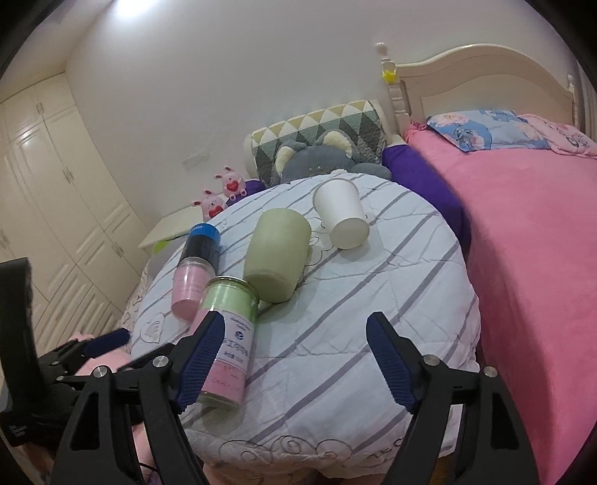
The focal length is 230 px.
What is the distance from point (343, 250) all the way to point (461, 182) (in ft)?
1.868

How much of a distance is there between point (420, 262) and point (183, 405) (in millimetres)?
258

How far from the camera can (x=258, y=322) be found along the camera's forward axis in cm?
26.5

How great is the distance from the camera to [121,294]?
1.545 m

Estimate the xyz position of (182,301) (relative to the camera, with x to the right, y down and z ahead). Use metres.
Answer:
(-0.142, 0.058, 0.265)

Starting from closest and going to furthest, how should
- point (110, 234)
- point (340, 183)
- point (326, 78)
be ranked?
point (340, 183)
point (326, 78)
point (110, 234)

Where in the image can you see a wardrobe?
(55, 204)

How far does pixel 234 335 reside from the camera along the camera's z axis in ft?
0.665

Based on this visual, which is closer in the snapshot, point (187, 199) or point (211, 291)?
point (211, 291)

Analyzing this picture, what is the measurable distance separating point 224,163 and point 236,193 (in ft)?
1.659

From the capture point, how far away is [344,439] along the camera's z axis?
13.8cm

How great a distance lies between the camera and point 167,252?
1217 mm

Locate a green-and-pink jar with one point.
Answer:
[229, 344]

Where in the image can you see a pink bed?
(522,261)

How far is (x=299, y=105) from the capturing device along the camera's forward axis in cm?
105.8

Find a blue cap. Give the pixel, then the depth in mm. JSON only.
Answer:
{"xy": [206, 232], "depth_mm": 387}

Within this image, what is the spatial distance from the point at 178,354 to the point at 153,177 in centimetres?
189.0

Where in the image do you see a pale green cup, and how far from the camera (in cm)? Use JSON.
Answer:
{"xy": [278, 257], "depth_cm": 25.5}

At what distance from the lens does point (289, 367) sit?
205 mm

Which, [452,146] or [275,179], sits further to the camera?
[275,179]

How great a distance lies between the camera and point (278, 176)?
103.3 cm

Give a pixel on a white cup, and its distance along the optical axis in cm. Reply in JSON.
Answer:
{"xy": [340, 213], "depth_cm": 27.6}

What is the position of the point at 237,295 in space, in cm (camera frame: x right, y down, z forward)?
(-6.0, 4.2, 23.8)
